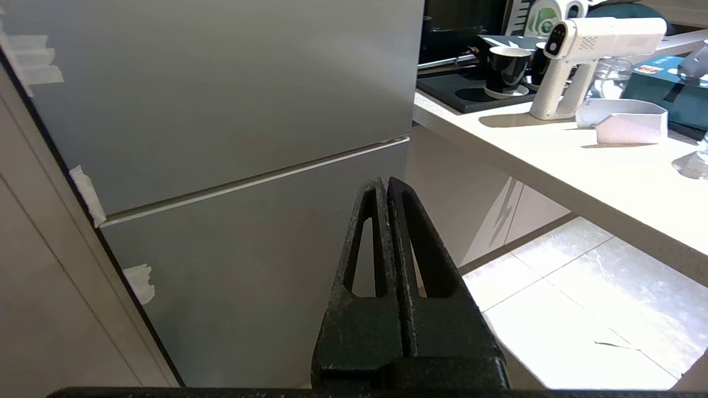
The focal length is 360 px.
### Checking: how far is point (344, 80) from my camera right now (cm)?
65.0 centimeters

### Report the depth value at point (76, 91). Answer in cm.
46.2 centimeters

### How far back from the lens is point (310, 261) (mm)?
843 millimeters

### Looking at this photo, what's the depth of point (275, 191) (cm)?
69.6 centimeters

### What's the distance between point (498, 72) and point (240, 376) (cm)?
98.4 centimeters

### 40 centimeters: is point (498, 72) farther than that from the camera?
yep

